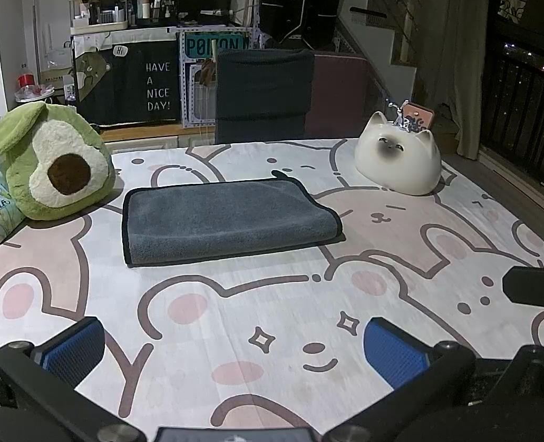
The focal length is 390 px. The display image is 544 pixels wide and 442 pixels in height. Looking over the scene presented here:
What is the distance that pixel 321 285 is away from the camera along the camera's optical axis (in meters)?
0.475

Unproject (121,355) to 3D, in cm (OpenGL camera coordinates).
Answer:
(-14.8, -13.5, -35.6)

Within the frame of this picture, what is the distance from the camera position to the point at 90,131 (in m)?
0.563

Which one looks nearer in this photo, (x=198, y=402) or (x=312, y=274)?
(x=198, y=402)

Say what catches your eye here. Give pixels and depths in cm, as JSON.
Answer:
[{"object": "dark chair", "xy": [264, 98], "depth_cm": 139.6}, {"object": "green avocado plush", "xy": [50, 163], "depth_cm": 50.1}, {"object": "bear-print table cover", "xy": [235, 308], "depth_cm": 43.1}, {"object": "white cat-shaped ceramic", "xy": [398, 160], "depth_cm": 67.2}, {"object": "grey towel", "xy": [230, 220], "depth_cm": 55.3}]

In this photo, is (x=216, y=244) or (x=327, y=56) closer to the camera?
(x=216, y=244)

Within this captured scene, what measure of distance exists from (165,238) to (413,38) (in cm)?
251.2

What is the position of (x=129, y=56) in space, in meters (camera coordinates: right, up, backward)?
(-0.775, 0.925, -1.956)

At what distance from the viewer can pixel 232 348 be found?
38.2 centimetres

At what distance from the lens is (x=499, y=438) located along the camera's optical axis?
0.171 ft

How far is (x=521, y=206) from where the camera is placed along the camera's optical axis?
2.313 metres

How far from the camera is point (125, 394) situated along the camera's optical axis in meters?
0.319

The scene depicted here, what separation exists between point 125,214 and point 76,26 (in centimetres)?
182.8

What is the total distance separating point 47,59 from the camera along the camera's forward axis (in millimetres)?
2075

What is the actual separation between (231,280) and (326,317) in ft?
0.401

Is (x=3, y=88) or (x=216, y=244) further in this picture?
(x=3, y=88)

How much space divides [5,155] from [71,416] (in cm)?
55.5

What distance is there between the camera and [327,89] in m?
2.079
